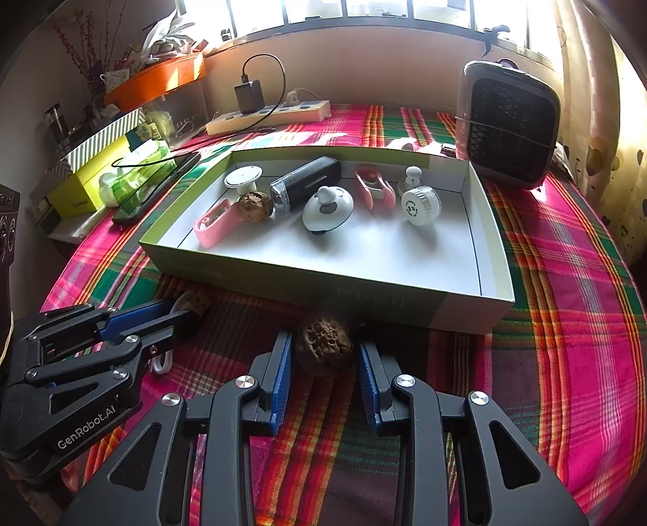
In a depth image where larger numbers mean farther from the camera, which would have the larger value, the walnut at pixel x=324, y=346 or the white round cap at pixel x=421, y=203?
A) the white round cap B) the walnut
A)
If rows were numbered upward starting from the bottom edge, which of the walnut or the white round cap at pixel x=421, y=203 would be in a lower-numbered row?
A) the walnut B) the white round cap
A)
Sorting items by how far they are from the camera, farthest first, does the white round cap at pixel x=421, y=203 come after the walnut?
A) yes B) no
B)
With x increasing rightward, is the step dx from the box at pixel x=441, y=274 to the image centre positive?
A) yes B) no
B)
